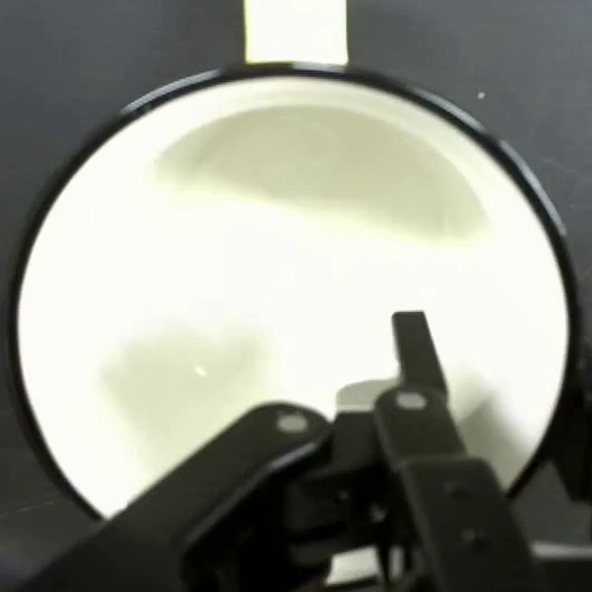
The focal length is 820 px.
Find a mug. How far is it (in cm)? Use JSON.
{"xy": [158, 265], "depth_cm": 15.5}
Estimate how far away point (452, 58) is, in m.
0.205
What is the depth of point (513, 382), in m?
0.145
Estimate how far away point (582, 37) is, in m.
0.204
